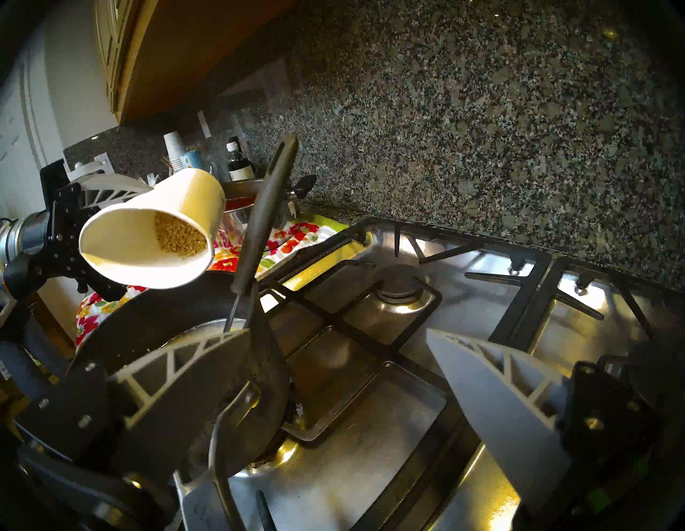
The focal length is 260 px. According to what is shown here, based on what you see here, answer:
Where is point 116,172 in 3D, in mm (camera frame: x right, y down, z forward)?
(-1147, -470, 1168)

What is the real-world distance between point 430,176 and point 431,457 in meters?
0.406

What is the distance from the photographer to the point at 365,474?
0.170 meters

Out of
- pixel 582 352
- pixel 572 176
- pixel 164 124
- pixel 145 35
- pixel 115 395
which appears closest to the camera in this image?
pixel 115 395

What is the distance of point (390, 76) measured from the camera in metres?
0.393

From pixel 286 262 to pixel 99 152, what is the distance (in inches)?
55.26

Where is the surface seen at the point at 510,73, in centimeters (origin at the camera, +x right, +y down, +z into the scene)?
(21.8, -24.0, 27.5)

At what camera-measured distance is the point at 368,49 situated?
39.2 cm

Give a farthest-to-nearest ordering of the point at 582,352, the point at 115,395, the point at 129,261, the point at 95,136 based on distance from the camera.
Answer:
the point at 95,136 → the point at 582,352 → the point at 129,261 → the point at 115,395

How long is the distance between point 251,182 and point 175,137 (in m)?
0.681

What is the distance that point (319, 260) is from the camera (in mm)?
432

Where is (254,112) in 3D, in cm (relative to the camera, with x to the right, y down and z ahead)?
(-24.5, -44.0, 71.7)

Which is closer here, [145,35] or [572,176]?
[572,176]

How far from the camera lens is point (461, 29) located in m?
0.282

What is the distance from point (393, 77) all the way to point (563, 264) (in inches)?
14.58

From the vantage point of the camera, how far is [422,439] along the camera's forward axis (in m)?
0.170

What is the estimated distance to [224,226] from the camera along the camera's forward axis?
48.6 centimetres

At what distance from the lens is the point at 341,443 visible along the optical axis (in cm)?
19.3

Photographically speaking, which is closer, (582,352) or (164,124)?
(582,352)

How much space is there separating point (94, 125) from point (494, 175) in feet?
5.540

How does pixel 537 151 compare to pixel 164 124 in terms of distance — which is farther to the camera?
pixel 164 124

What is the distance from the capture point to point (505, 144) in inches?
12.87

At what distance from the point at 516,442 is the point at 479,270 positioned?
1.030 feet
